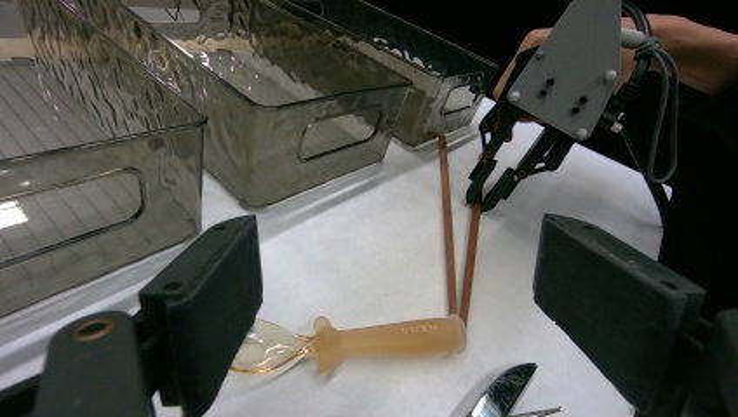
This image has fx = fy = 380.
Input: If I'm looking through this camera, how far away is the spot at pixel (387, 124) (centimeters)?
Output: 31.2 centimeters
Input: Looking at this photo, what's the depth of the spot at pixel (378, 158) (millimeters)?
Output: 340 millimeters
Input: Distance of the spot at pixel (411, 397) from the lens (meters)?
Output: 0.181 meters
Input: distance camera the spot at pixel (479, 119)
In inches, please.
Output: 19.8 inches
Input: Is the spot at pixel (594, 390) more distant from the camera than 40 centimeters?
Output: no
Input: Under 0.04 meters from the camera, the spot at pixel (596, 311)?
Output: no
